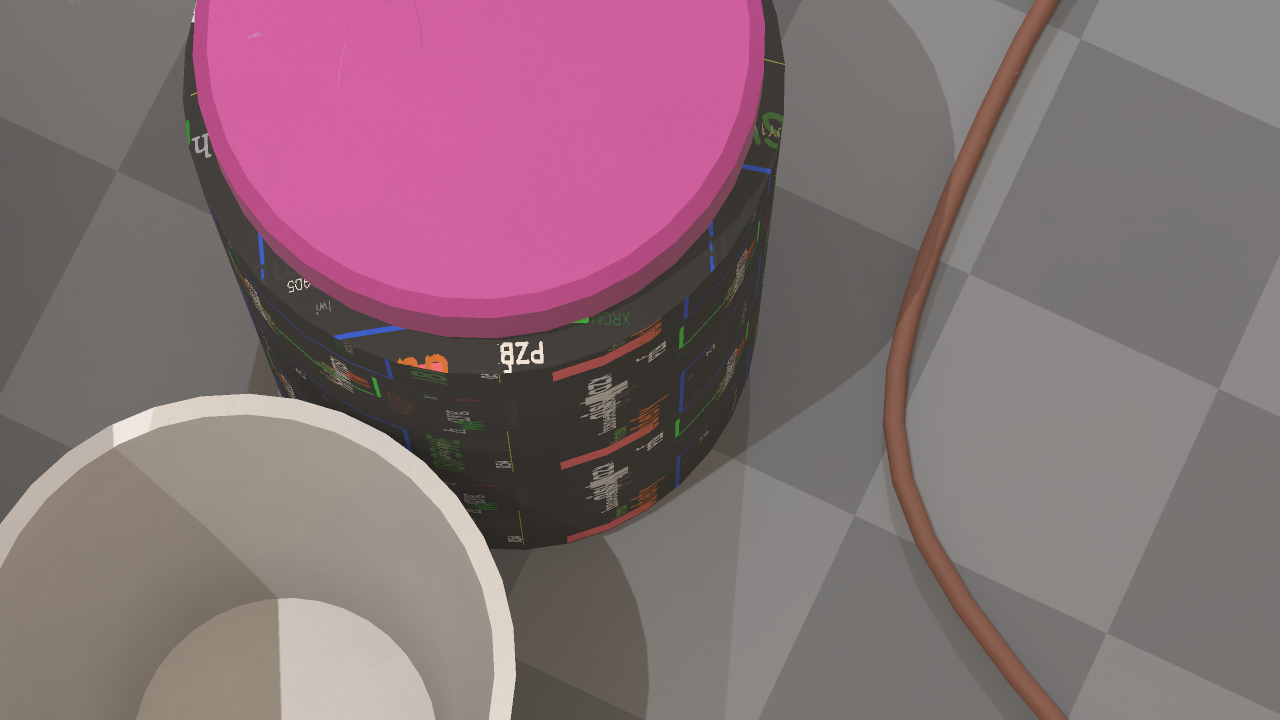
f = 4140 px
What's the range from the camera to the spot at (34,30)?
1. 1.249 m 2. 0.689 m 3. 4.105 m 4. 2.265 m

2.

Could you estimate how far the spot at (1083,97) is from the camera?
1. 0.687 m 2. 0.173 m 3. 1.368 m 4. 0.344 m

1.

What's the camera depth reading for the spot at (978,492)?
1. 0.190 m 2. 0.357 m 3. 0.101 m 4. 0.672 m

4.

What is the direct line distance between the spot at (978,492) and the spot at (1168,55)?
1. 0.081 m 2. 0.269 m 3. 0.044 m 4. 0.147 m

1.

What's the range from the camera to the spot at (249,710)?
1. 0.659 m 2. 1.220 m 3. 2.256 m

1.

